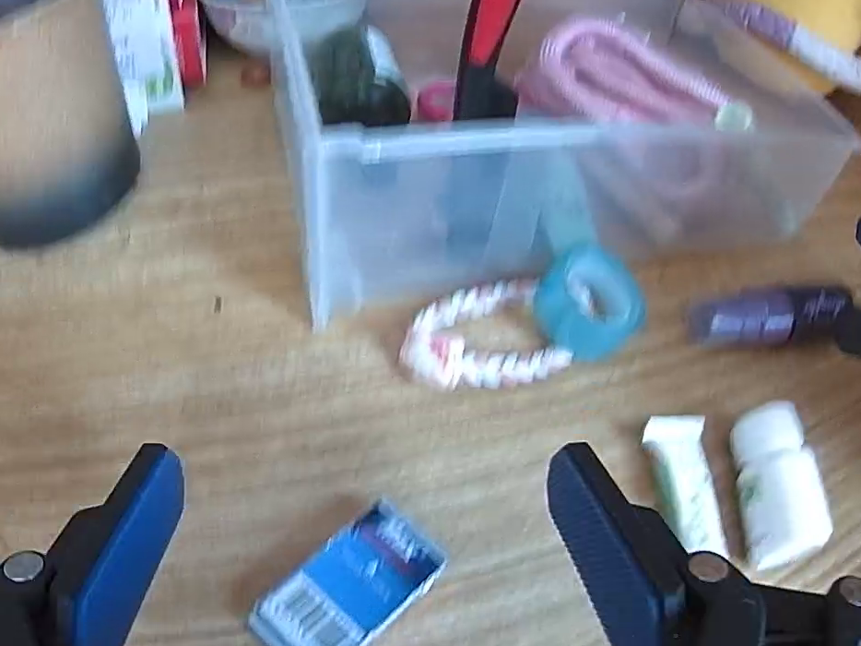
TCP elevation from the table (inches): 1.5
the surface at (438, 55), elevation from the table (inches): 0.7
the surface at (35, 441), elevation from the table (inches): 0.0
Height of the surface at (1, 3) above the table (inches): 4.4
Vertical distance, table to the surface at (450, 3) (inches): 2.0
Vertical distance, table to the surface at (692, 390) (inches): 0.0
